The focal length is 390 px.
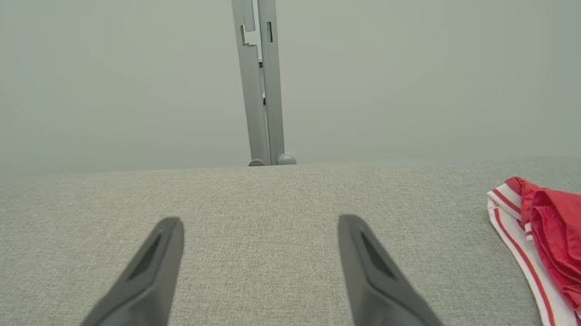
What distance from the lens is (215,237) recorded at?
0.338 m

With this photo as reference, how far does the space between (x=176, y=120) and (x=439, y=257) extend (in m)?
0.630

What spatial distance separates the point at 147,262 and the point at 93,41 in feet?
2.580

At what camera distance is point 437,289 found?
276mm

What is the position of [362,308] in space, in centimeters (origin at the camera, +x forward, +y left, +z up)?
(8.7, -1.6, -3.3)

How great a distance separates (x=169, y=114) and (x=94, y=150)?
0.199 metres

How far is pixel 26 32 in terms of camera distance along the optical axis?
735 millimetres

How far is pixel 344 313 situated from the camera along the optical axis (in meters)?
0.257

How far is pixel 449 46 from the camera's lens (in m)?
0.745

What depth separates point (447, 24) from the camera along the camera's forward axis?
73.1cm

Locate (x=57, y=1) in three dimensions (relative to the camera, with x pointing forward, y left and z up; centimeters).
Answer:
(71.4, 44.0, 31.0)

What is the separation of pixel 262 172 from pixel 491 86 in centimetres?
52.1

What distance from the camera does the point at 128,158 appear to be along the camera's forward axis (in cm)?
83.8

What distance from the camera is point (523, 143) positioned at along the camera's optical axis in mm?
813

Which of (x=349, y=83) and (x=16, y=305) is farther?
(x=349, y=83)

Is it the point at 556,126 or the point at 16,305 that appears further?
the point at 556,126

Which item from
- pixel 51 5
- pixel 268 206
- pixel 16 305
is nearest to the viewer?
pixel 16 305

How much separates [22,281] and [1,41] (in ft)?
2.206

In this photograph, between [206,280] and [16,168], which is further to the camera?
[16,168]

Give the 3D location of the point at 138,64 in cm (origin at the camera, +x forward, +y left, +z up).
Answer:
(76.0, 30.1, 19.5)

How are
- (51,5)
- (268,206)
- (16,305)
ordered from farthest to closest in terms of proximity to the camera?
1. (51,5)
2. (268,206)
3. (16,305)

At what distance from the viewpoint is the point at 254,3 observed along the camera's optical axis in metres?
0.722

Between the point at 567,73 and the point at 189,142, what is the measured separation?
2.371ft
